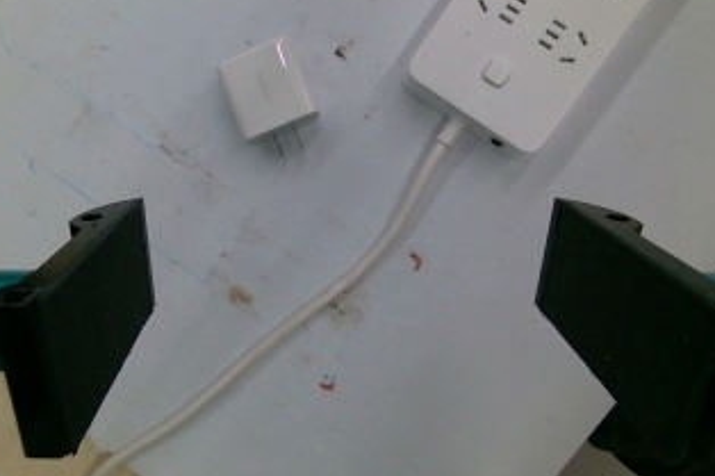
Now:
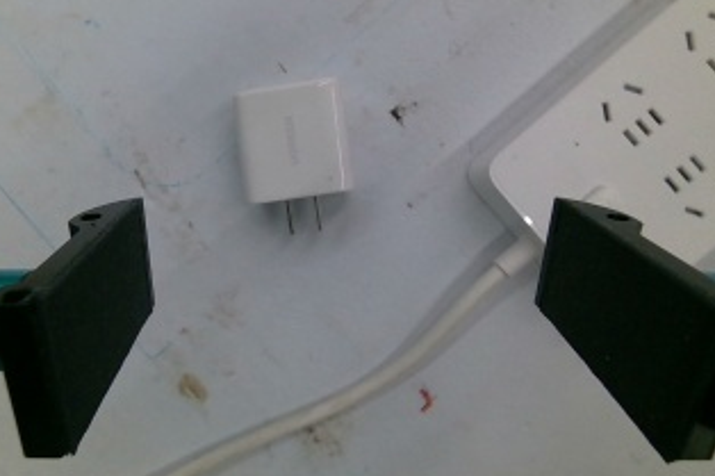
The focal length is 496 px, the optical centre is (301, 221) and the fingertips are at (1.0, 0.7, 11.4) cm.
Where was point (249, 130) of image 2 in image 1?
[233, 92]
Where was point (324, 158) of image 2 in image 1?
[290, 94]
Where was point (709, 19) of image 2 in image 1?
out of view
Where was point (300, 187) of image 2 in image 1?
[278, 120]
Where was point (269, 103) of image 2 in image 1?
[242, 67]
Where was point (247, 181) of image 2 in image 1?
[241, 129]
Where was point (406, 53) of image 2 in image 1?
[335, 7]
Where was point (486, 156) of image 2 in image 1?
[408, 63]
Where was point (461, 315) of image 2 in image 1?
[422, 185]
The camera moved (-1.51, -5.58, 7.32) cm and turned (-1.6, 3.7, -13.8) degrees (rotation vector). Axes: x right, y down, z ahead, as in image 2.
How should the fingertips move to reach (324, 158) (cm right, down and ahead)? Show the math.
In image 1: (290, 94)
Lens distortion: small
Without the rotation = (290, 94) rotated by (1.6, -3.7, 13.8) degrees = (291, 76)
Parallax in y = 76 − 158 = -82 px
Pixels from centre = 76 − 221 = -145 px
Depth = (focal length × move down − pixels from centre × move ahead) ÷ parallax = (496 × (-5.58) − (-145) × 7.32) ÷ (-82) = (-2767.68 − (-1061.4)) ÷ (-82) = -1706.28 ÷ (-82) = 20.8 cm
Right of the camera = (x − centre x) × depth ÷ focal length = (324 − 301) × 20.8 ÷ 496 = 1.0 cm
Down from the camera = (y − centre y) × depth ÷ focal length = (158 − 221) × 20.8 ÷ 496 = -2.6 cm
Offset = (right, down, depth) − fingertips = (1.0, -2.6, 20.8) − (1.0, 0.7, 11.4) = (0.0, -3.3, 9.4) cm
Between the fingers? no
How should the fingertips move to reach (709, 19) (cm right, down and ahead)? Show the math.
In image 1: out of view, so can't triangulate
Depth ≈ 19.5 cm
Right of the camera ≈ 16.2 cm
Down from the camera ≈ -8.0 cm
Offset = (right, down, depth) − fingertips = (16.2, -8.0, 19.5) − (1.0, 0.7, 11.4) = (15.2, -8.7, 8.1) cm
Between the fingers? no
